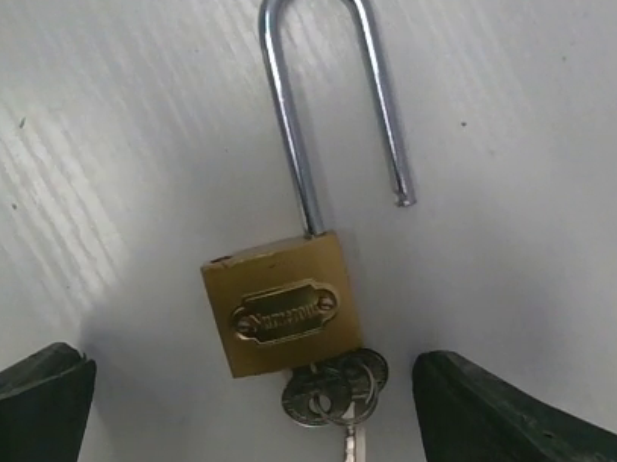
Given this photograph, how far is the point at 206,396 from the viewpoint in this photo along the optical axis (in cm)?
14.9

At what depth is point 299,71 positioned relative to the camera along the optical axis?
0.139 metres

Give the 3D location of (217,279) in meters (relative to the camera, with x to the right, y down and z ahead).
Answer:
(-0.019, 0.010, 0.135)

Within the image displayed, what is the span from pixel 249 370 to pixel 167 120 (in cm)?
5.6

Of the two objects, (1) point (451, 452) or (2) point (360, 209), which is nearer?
(1) point (451, 452)

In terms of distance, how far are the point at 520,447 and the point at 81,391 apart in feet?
0.297

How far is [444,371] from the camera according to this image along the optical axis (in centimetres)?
12.8

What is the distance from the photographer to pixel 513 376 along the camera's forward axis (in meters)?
0.149

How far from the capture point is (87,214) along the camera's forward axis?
14.3 centimetres

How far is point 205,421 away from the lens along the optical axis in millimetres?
150

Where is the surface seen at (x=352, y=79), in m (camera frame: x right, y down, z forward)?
(0.009, -0.031, 0.139)

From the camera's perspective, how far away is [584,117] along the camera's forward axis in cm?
14.1

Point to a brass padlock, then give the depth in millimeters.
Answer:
[279,314], 135 millimeters

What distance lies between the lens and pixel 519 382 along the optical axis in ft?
0.489

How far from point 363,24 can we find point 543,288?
0.068 metres

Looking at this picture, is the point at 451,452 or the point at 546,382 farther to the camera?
the point at 546,382

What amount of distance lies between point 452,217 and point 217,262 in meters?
0.051
